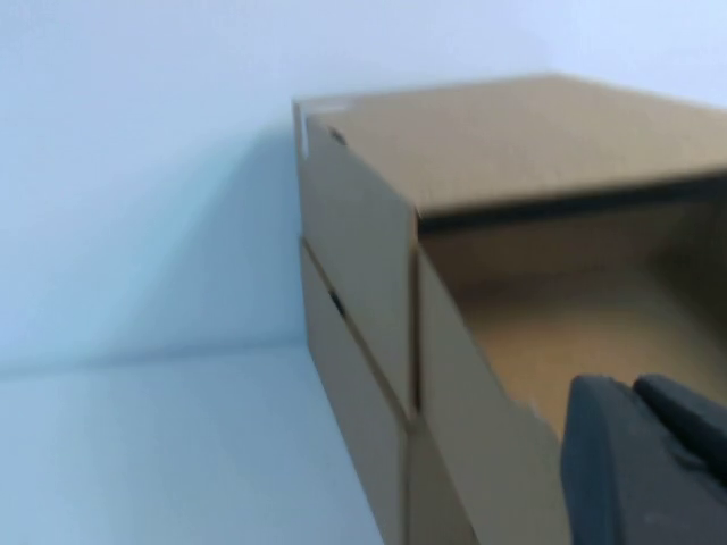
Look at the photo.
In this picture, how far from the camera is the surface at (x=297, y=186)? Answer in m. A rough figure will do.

0.67

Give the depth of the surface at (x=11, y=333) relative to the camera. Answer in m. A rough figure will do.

0.70

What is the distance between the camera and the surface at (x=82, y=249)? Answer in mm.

671

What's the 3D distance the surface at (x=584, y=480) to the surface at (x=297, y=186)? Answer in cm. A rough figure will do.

58

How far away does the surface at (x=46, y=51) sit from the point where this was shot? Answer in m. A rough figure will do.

0.59

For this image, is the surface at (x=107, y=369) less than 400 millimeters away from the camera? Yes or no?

no

